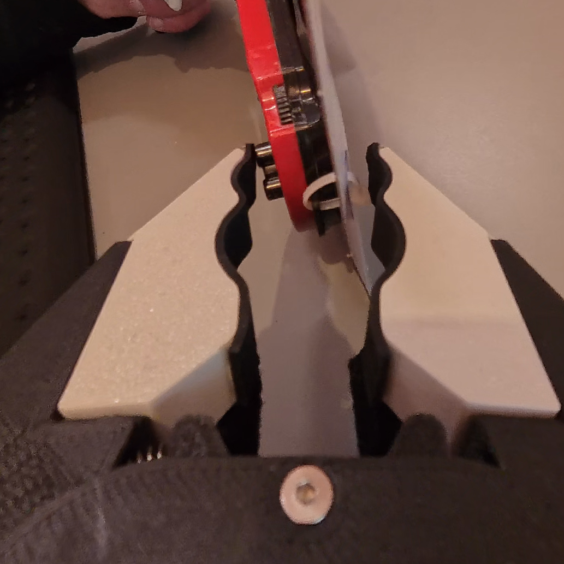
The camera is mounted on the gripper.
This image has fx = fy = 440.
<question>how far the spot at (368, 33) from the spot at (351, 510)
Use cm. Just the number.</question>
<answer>24.5</answer>
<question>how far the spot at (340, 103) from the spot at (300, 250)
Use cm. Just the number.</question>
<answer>8.5</answer>
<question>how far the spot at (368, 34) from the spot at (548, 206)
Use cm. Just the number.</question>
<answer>14.4</answer>
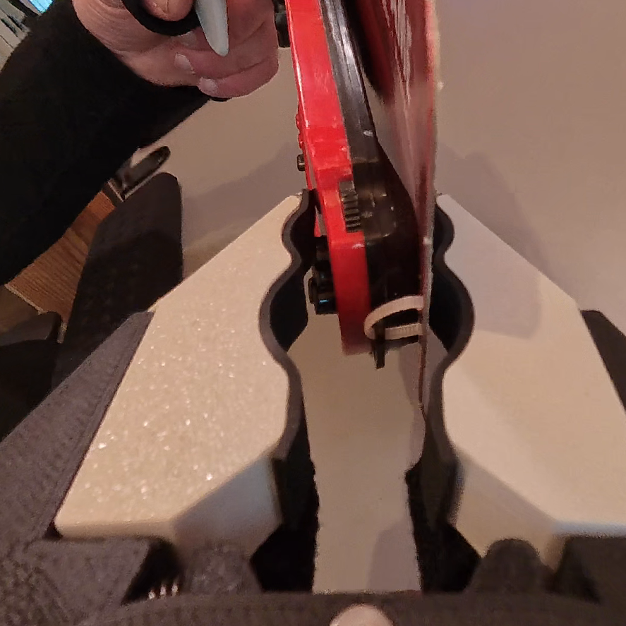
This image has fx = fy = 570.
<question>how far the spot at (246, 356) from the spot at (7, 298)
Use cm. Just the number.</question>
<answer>226.0</answer>
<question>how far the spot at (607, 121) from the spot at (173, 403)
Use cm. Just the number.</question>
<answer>26.2</answer>
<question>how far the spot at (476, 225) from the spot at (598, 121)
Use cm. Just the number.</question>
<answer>20.1</answer>
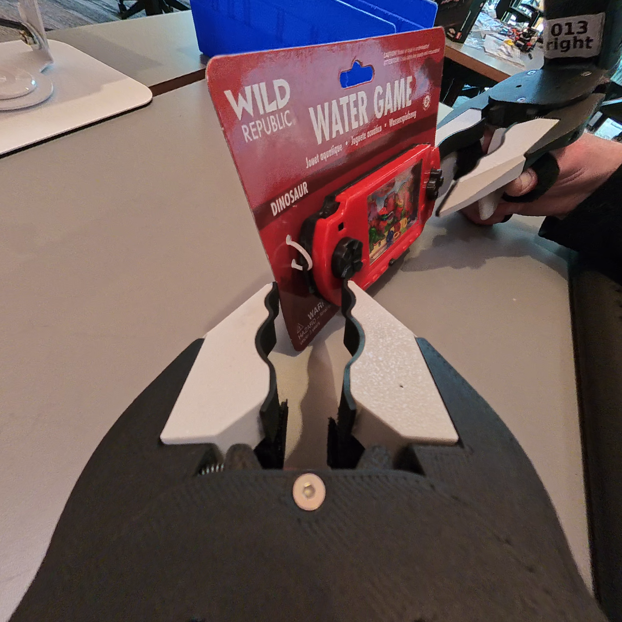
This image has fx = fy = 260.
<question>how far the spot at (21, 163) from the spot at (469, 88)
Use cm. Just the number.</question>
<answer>190.3</answer>
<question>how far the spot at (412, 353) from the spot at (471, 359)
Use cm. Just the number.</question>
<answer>15.4</answer>
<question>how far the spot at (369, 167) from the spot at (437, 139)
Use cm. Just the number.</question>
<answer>11.7</answer>
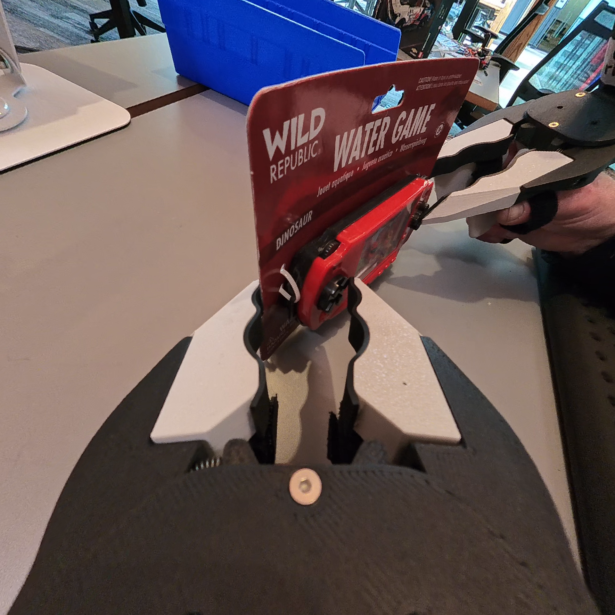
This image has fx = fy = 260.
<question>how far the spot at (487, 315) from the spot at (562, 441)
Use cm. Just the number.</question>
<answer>11.1</answer>
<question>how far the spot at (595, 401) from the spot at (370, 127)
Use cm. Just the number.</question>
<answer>26.2</answer>
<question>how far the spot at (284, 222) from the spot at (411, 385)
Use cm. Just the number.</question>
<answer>7.7</answer>
